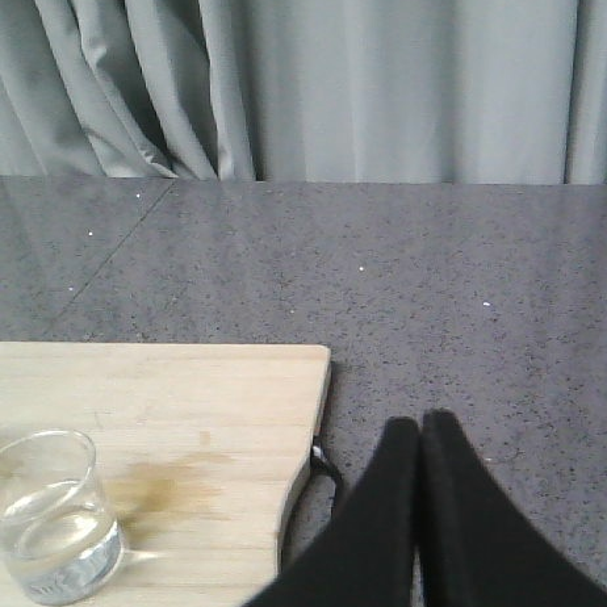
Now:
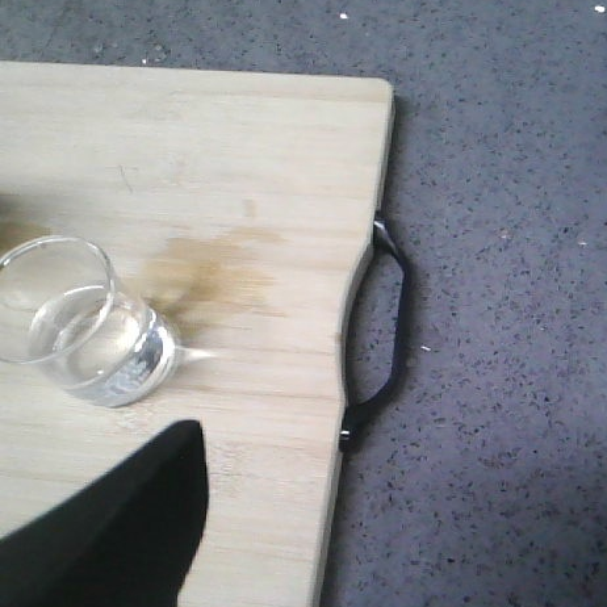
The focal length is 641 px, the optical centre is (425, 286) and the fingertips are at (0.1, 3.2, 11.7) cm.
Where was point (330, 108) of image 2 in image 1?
[279, 365]
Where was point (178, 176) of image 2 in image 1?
[144, 417]
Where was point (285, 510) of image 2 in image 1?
out of view
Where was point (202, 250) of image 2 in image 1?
[159, 471]
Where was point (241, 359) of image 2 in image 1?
[185, 557]
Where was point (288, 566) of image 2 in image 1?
out of view
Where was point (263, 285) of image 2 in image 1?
[211, 496]
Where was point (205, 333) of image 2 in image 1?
[153, 537]
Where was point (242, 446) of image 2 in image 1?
out of view
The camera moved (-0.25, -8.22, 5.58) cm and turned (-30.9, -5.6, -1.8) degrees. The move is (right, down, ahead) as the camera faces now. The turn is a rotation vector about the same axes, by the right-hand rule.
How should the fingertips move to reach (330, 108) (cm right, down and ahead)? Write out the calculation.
In image 1: (279, 365)
Lens distortion: small
With the camera's turn undone = (279, 365) rotated by (30.9, 5.6, 1.8) degrees = (339, 0)
Parallax in y = 0 - 108 = -108 px
Pixels from centre = 0 - 286 = -286 px
Depth = (focal length × move down - pixels from centre × move ahead) / parallax = (641 × (-8.22) - (-286) × 5.58) / (-108) = (-5269.02 - (-1595.88)) / (-108) = -3673.14 / (-108) = 34.0 cm
Right of the camera = (x - centre x) × depth / focal length = (330 - 425) × 34.0 / 641 = -5.0 cm
Down from the camera = (y - centre y) × depth / focal length = (108 - 286) × 34.0 / 641 = -9.4 cm
From the fingertips = (right, down, depth) - fingertips = (-5.0, -9.4, 34.0) - (0.1, 3.2, 11.7) = (-5.1, -12.6, 22.3) cm
Between the fingers? no
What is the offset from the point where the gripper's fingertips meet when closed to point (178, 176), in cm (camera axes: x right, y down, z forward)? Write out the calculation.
In image 1: (144, 417)
Lens distortion: small
With the camera's turn undone = (144, 417) rotated by (30.9, 5.6, 1.8) degrees = (209, 54)
Parallax in y = 54 - 176 = -122 px
Pixels from centre = 54 - 286 = -232 px
Depth = (focal length × move down - pixels from centre × move ahead) / parallax = (641 × (-8.22) - (-232) × 5.58) / (-122) = (-5269.02 - (-1294.56)) / (-122) = -3974.46 / (-122) = 32.6 cm
Right of the camera = (x - centre x) × depth / focal length = (178 - 425) × 32.6 / 641 = -12.6 cm
Down from the camera = (y - centre y) × depth / focal length = (176 - 286) × 32.6 / 641 = -5.6 cm
From the fingertips = (right, down, depth) - fingertips = (-12.6, -5.6, 32.6) - (0.1, 3.2, 11.7) = (-12.7, -8.8, 20.9) cm
Between the fingers? no
